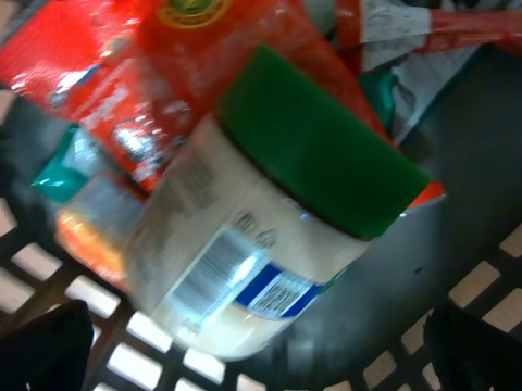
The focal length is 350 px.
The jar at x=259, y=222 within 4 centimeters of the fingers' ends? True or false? True
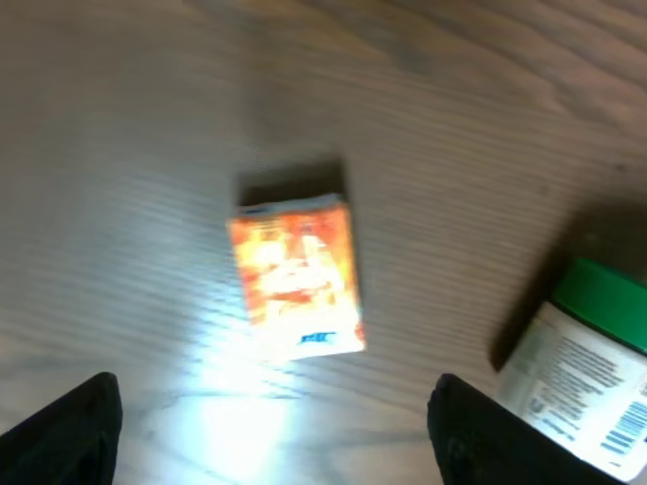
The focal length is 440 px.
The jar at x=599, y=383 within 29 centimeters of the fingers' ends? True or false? True
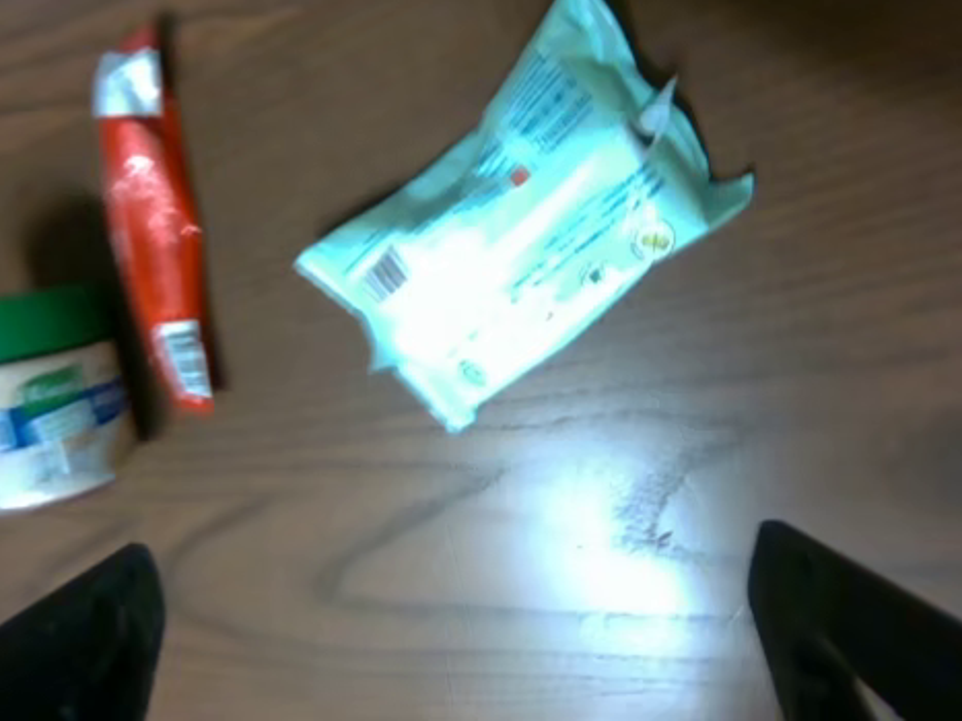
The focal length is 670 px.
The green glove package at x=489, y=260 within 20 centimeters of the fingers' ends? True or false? True
